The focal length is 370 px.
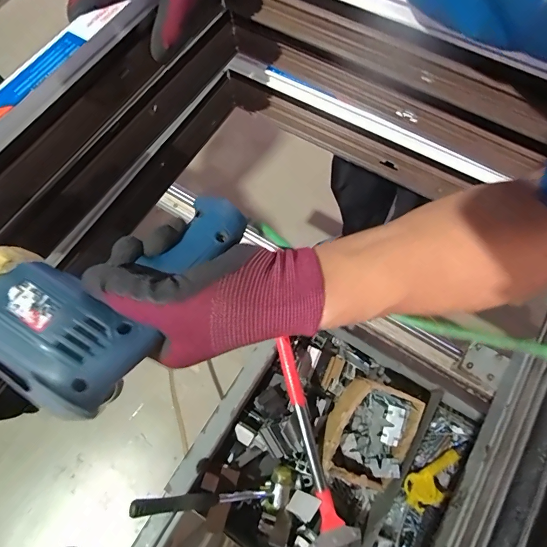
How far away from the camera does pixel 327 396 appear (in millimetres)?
722

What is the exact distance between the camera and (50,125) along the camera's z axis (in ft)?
1.18

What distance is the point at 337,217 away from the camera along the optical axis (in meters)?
1.46

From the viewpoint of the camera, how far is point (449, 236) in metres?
0.26

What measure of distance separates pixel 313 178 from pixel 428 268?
4.148 feet

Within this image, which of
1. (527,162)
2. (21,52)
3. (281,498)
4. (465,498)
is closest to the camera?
(527,162)

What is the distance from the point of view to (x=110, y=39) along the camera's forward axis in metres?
0.36

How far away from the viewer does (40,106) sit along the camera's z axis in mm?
338

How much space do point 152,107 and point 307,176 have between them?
41.14 inches

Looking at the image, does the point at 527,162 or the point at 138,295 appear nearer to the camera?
the point at 138,295

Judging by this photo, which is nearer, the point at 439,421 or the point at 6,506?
the point at 439,421

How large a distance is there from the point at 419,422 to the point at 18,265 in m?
0.67

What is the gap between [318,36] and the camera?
44.8 cm

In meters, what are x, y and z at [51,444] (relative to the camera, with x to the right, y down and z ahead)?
(-0.730, 0.561, 1.216)

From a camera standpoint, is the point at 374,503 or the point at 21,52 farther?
the point at 21,52

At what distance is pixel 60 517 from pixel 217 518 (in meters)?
0.86

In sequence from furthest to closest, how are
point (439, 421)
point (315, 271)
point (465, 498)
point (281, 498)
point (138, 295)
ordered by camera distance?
point (439, 421), point (281, 498), point (465, 498), point (315, 271), point (138, 295)

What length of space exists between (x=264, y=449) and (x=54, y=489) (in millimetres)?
878

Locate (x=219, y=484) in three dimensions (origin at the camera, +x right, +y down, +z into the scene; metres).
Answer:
(-0.091, 0.354, 0.622)

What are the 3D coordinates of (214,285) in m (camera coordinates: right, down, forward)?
(-0.035, 0.007, 0.224)

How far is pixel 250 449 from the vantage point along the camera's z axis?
0.72m

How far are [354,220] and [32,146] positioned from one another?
808 millimetres

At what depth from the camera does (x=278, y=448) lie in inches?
27.09
